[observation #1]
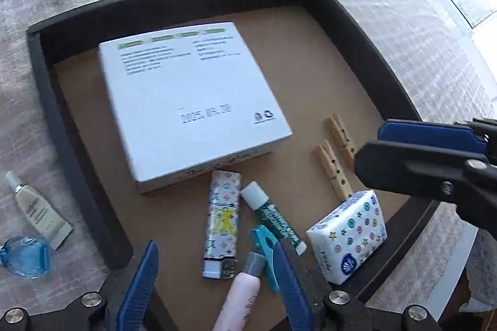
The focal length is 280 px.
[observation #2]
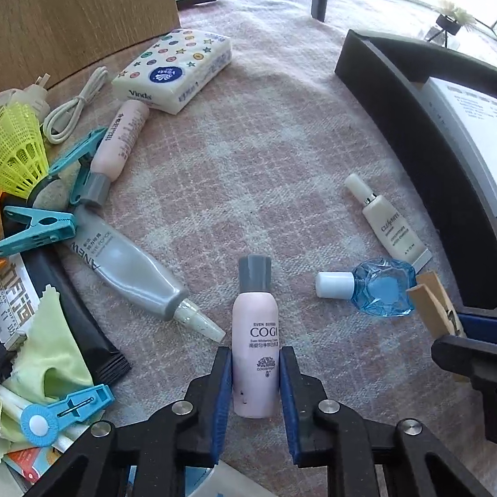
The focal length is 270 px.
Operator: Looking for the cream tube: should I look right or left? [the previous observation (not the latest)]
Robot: left
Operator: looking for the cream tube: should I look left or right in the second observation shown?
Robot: right
